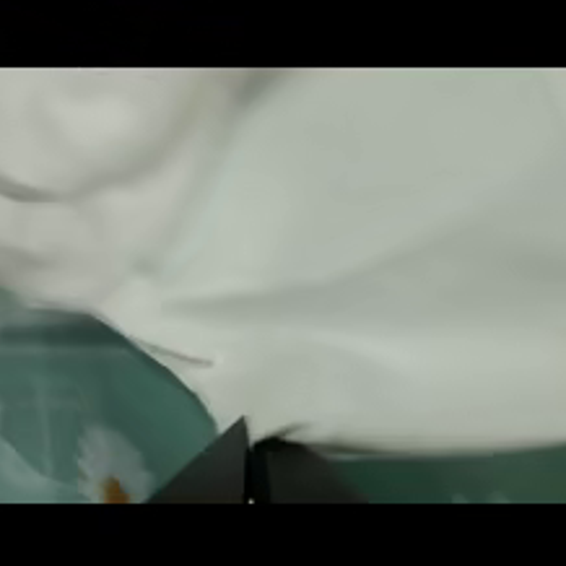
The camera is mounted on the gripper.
Depth to pixel (268, 460), please. (in millimeters) Return JSON. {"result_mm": 156}
Range to pixel (299, 479) in millimeters? Return JSON. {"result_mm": 142}
Verify: pixel (229, 440) has smaller depth from the camera than pixel (232, 471). Return JSON. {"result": false}
From where this photo was taken, how far away is pixel (318, 481) in millimeters? Return JSON. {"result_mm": 141}
what is distance between pixel (318, 481) and pixel (229, 440)
(in millimeters) Return JSON. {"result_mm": 37}
How far from pixel (268, 460) is pixel (232, 471) in millimeters? Return JSON. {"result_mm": 13}
